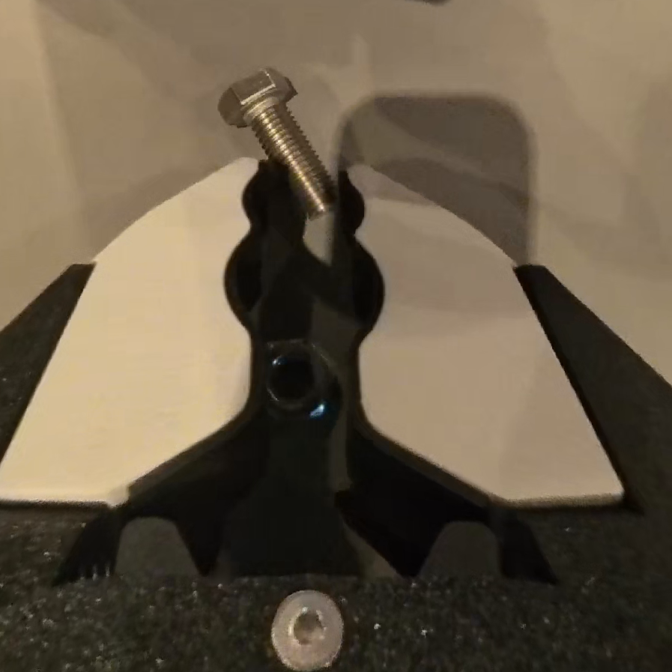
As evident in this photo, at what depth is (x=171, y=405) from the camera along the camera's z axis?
0.242ft

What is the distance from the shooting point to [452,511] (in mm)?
71

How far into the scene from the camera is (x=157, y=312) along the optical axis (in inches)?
3.33

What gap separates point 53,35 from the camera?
14.5 centimetres

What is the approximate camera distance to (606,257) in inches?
5.83

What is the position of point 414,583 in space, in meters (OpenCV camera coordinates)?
(0.006, 0.020, 0.057)

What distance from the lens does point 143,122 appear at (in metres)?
0.145

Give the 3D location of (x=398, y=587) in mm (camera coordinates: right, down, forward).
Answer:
(5, 20, 57)

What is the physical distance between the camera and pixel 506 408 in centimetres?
7.6

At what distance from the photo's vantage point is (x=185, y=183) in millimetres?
145

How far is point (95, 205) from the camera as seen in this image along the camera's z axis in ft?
0.470

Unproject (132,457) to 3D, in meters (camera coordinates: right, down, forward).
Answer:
(-0.023, 0.012, 0.069)
